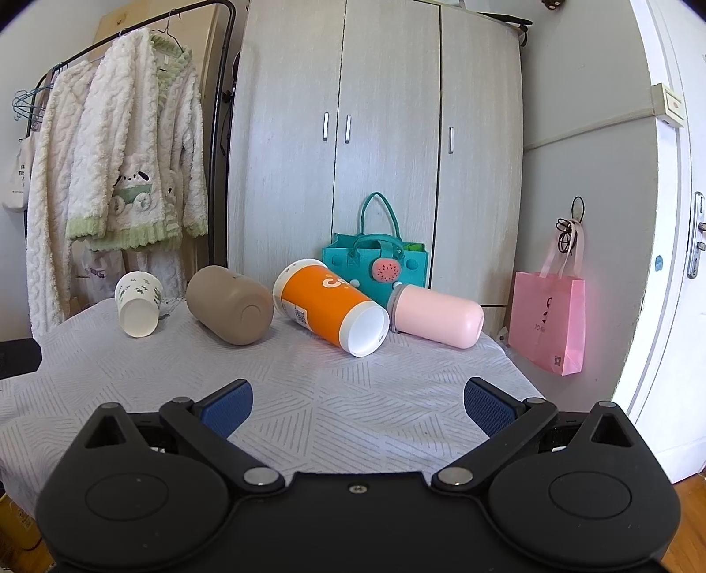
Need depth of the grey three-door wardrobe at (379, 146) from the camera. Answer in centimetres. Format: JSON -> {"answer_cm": 99.7}
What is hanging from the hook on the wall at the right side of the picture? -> It is a pink bag.
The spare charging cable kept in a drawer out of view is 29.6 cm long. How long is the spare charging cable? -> 29.6 cm
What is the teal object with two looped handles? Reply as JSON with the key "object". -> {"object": "handbag"}
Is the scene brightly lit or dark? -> Brightly lit
